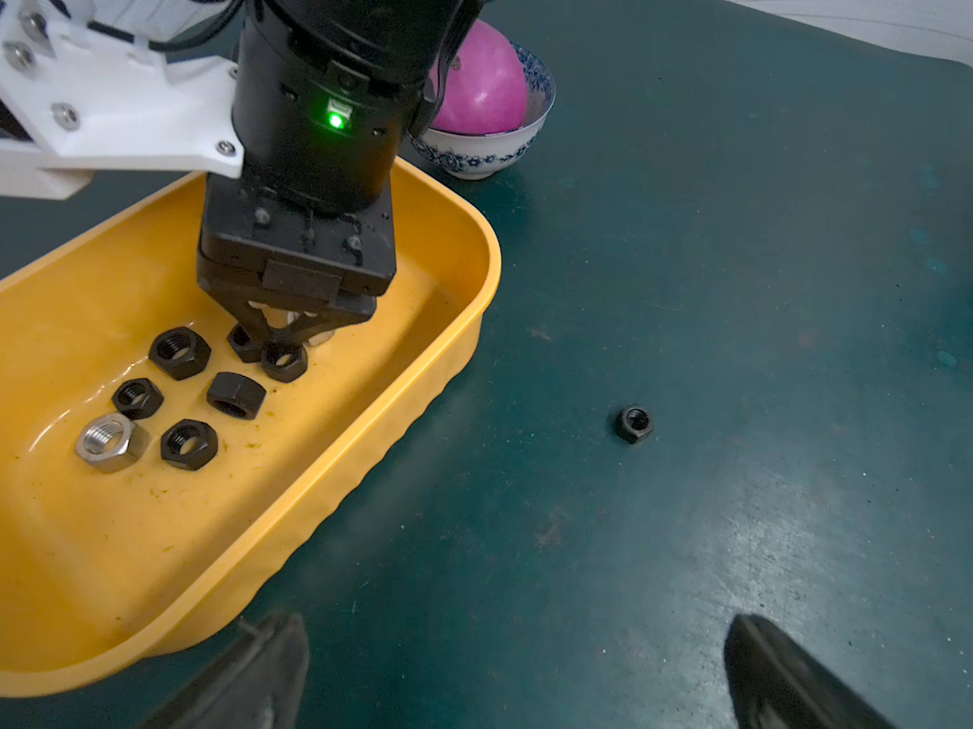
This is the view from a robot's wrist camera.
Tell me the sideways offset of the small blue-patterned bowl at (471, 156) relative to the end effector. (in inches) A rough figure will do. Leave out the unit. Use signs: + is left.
1
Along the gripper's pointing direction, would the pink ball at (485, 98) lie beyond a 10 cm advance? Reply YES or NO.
YES
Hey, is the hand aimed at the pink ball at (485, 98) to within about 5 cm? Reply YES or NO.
NO
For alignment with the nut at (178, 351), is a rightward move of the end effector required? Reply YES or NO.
NO
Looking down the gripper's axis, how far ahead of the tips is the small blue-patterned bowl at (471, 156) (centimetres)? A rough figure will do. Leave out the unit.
26
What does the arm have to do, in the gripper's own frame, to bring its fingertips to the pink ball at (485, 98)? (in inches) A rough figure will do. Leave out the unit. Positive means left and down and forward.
1, -4, 10
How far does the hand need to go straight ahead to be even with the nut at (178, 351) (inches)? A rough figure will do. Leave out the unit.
7
